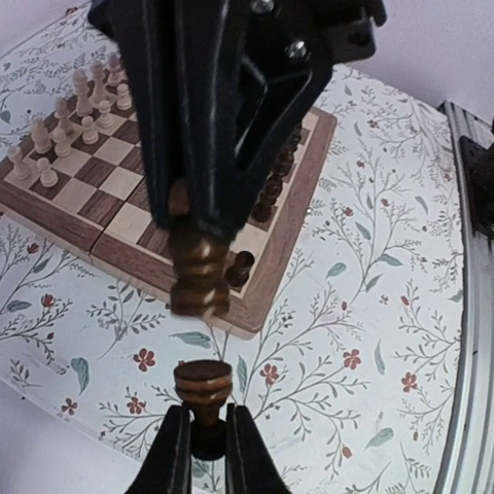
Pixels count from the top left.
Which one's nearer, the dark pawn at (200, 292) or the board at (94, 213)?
The dark pawn.

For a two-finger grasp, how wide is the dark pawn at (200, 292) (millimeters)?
13 mm.

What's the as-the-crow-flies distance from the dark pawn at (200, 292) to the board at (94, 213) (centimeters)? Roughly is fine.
22 cm.

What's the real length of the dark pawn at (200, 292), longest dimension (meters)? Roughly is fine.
0.02 m.

